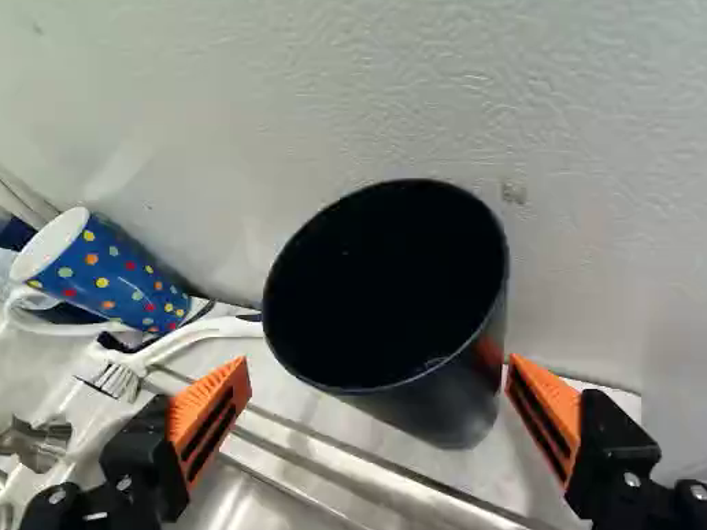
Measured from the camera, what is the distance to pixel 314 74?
4.60 inches

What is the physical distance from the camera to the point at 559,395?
0.427 ft

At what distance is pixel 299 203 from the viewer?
18.3cm

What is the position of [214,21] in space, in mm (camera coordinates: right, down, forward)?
(-46, -81, 118)

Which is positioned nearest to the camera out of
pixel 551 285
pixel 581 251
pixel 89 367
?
pixel 581 251

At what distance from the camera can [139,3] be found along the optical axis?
12.5 cm

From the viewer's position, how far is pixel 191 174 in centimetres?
20.7

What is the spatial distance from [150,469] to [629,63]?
0.177 m

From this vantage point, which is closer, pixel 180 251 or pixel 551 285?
pixel 551 285

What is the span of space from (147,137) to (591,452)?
25.1 cm

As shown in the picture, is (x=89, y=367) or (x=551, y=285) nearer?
(x=551, y=285)

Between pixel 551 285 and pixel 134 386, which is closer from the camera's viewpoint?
pixel 551 285

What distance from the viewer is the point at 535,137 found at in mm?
100

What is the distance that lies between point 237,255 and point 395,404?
220 millimetres

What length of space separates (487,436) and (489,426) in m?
0.020

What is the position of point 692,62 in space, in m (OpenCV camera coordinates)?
(0.076, -0.046, 0.070)

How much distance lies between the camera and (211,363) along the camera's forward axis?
13.61 inches

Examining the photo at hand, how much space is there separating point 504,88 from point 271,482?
0.290 m

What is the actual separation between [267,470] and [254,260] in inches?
6.65

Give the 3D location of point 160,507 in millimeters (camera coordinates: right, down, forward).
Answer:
(-65, 82, 108)

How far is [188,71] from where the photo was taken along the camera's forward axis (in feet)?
0.463

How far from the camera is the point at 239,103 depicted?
0.143 meters

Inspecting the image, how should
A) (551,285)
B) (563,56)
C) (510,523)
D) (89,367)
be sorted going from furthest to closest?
(89,367), (510,523), (551,285), (563,56)
